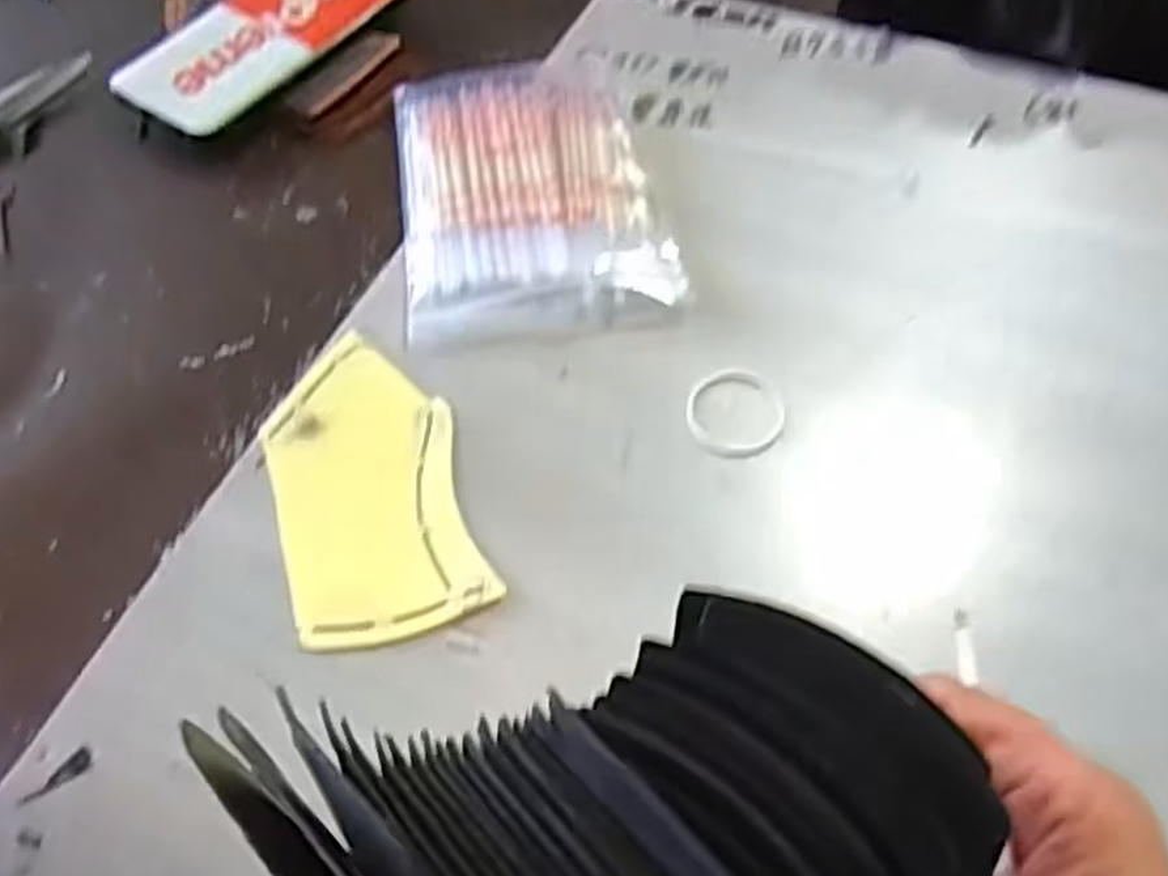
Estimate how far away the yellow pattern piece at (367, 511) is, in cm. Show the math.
Edges: (334, 340), (425, 634)
Actual size ≈ 12.3 cm
Size in pixels = √((425 - 334)² + (634 - 340)²) = 308 px
Focal length ≈ 970 px
Distance = focal length × actual size / size in pixels = 970 × 12.3 / 308 = 38.7 cm
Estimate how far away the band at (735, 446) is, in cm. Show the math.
Edges: (684, 413), (786, 413)
Actual size ≈ 4.3 cm
Size in pixels = 786 - 684 = 102 px
Distance = focal length × actual size / size in pixels = 970 × 4.3 / 102 = 40.9 cm
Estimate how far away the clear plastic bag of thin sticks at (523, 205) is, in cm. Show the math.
Edges: (401, 246), (678, 246)
Actual size ≈ 13.5 cm
Size in pixels = 678 - 401 = 277 px
Distance = focal length × actual size / size in pixels = 970 × 13.5 / 277 = 47.3 cm
